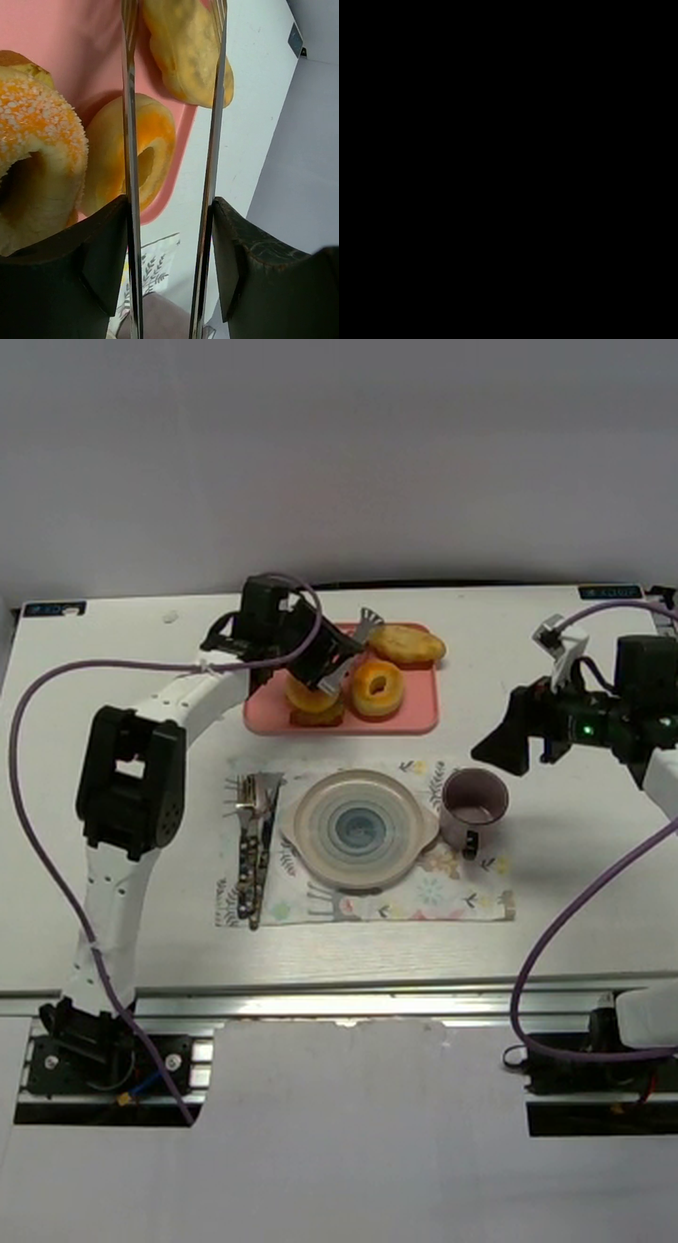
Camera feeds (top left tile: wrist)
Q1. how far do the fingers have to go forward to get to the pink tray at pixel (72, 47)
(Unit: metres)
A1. 0.081

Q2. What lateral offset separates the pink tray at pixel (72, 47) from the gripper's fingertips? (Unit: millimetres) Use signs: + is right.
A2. -60

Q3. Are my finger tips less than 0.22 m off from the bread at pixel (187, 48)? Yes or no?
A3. yes

